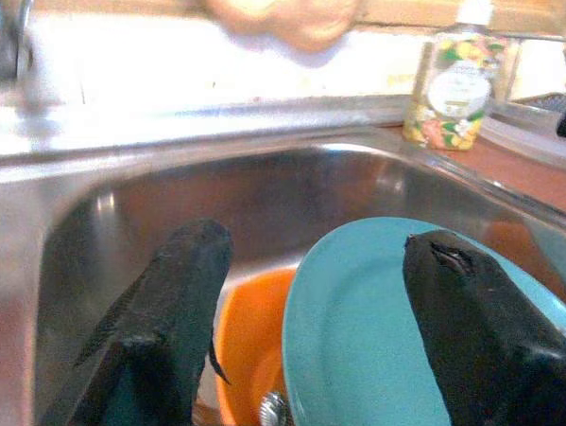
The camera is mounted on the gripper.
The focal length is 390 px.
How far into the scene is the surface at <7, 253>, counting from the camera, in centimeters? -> 22.1 cm
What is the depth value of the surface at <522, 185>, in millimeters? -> 373 mm
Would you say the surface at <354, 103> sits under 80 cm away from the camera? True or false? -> true
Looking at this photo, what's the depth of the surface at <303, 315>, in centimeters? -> 19.8 cm
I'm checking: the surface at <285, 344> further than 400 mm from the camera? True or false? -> false
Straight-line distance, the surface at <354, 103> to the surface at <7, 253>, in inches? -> 15.6 in
